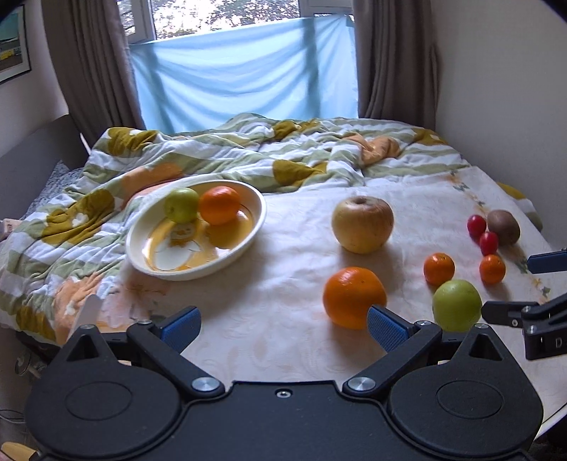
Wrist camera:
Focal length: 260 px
(1) Check the photo: how much farther is point column 465, row 104 than point column 219, row 274? Measure in centimeters.
Solution: 55.9 cm.
(2) Check the photo: how much farther is point column 463, row 73 than point column 307, row 342? Measure in centimeters.
Solution: 55.5 cm.
(3) Check the photo: how much farther is point column 287, row 121 than point column 438, row 150? Measure in centimeters.
Solution: 26.7 cm.
